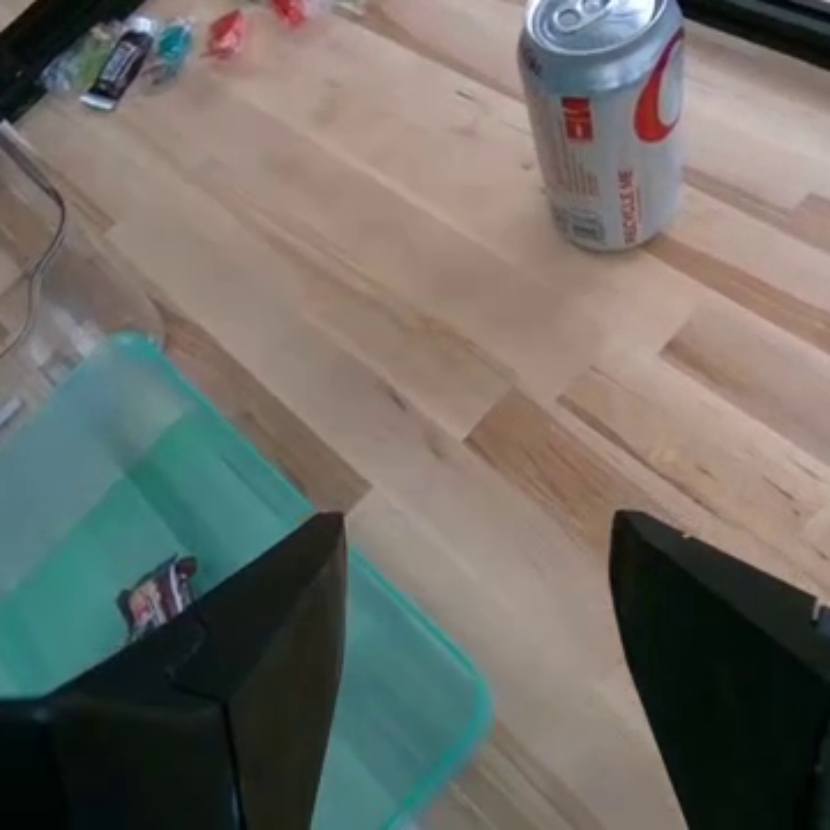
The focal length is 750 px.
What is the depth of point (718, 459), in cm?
32.7
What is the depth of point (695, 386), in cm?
34.3
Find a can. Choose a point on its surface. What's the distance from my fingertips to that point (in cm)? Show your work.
Where the fingertips would meet: pixel (491, 542), depth ≈ 10.9 cm
Can: pixel (600, 56), depth ≈ 27.7 cm
Ahead = object depth - fingertip depth = 27.7 - 10.9 = 16.8 cm
Right of the fingertips ≈ 5.7 cm
Down from the fingertips ≈ -15.2 cm
Distance = sqrt(ahead^2 + right^2 + down^2) = sqrt(16.8^2 + 5.7^2 + (-15.2)^2) = 23.4 cm
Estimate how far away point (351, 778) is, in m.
0.316
